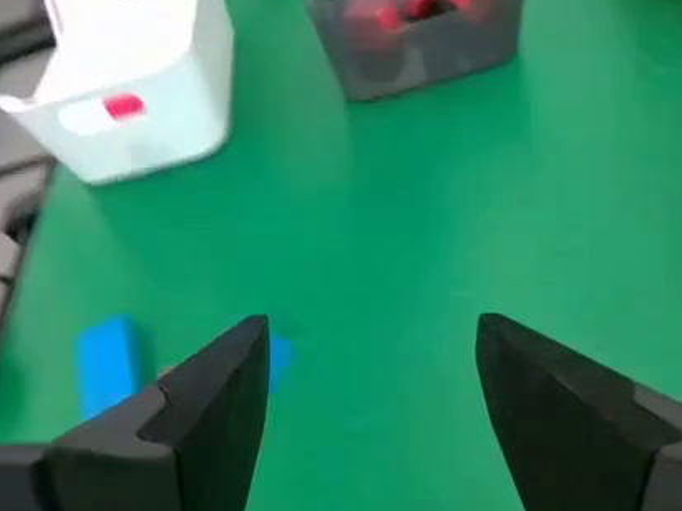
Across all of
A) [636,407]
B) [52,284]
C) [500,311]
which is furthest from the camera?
[52,284]

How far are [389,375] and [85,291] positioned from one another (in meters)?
0.20

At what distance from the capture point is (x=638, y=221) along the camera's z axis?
0.25 metres

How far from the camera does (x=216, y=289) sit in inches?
11.75

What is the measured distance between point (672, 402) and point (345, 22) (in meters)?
0.28

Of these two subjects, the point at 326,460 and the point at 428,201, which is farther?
the point at 428,201

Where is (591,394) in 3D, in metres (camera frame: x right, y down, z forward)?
(0.033, 0.018, 0.071)

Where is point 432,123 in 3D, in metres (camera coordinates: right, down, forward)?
(0.056, -0.081, 0.329)

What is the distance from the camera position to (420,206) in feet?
0.97

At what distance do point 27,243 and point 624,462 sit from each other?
1.343 ft

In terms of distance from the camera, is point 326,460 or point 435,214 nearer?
point 326,460

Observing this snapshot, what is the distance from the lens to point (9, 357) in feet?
1.01

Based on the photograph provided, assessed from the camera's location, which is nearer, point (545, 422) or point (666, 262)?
point (545, 422)

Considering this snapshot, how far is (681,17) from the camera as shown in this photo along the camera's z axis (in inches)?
12.71

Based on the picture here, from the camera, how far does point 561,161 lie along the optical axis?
286mm

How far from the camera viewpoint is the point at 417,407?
23.0 centimetres

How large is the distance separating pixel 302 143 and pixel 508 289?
169 mm

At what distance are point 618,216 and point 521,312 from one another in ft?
0.23

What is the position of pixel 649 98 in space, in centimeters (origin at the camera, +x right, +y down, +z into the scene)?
(16.8, -8.5, 29.4)

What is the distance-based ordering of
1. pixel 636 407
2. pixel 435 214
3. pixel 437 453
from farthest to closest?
pixel 435 214 → pixel 437 453 → pixel 636 407

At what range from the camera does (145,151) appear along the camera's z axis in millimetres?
356

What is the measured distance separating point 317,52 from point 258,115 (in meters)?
0.07

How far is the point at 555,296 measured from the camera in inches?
9.58
